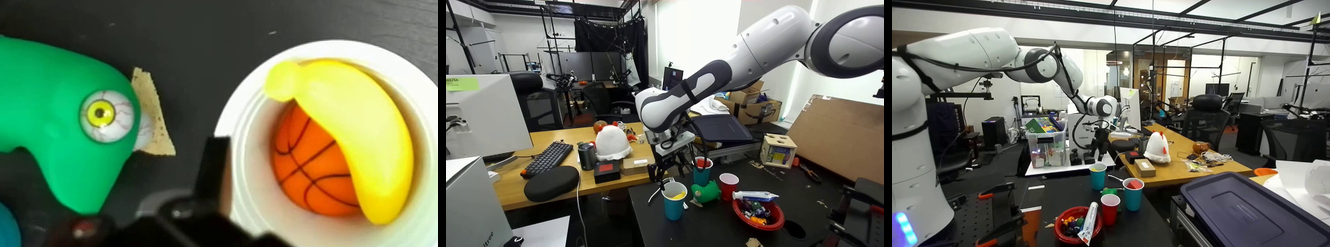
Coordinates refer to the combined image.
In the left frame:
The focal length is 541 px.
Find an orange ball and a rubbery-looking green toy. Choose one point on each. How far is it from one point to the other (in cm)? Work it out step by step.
Orange ball: at (307, 168), depth ≈ 25.3 cm
Rubbery-looking green toy: at (18, 101), depth ≈ 27.8 cm
Difference in the image plane ≈ 15.0 cm
Depth difference = 27.8 − 25.3 = 2.5 cm
Total distance = √(difference in the image plane² + depth difference²) = √(15.0² + 2.5²) = 15.2 cm
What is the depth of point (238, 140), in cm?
22.4
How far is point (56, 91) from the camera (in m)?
0.28
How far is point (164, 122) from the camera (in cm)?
33.4
